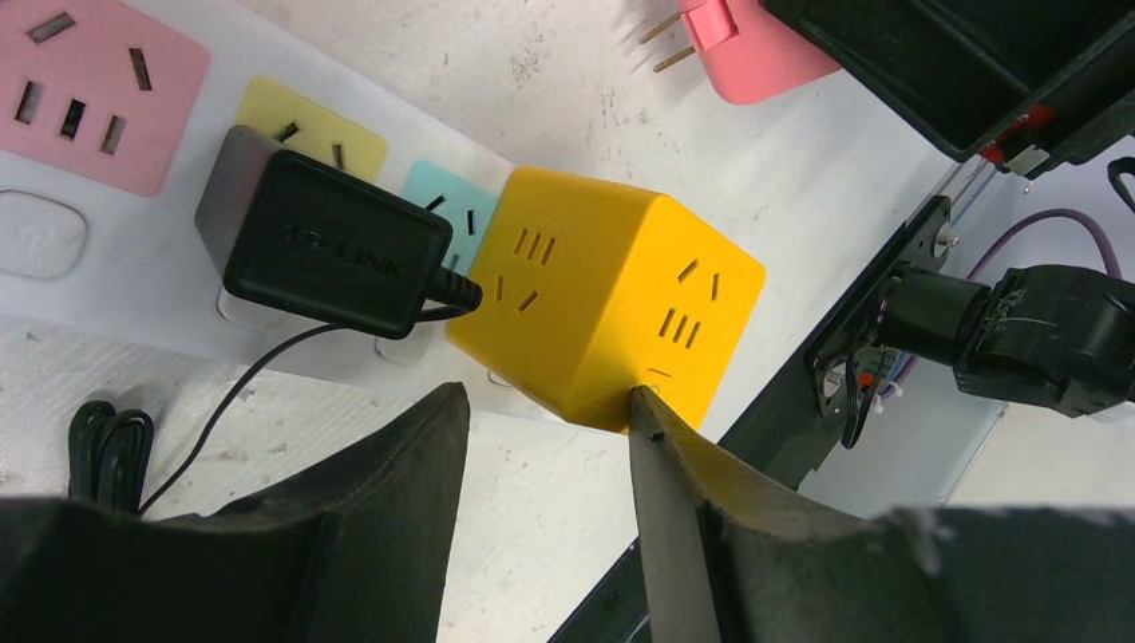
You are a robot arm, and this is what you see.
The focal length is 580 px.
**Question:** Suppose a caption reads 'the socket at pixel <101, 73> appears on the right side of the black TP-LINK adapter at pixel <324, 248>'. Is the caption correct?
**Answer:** no

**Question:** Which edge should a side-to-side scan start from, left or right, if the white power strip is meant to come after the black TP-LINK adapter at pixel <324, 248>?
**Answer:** right

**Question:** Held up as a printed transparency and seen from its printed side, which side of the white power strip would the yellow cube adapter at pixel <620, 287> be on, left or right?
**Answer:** right

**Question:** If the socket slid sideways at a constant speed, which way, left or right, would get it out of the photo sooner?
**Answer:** left

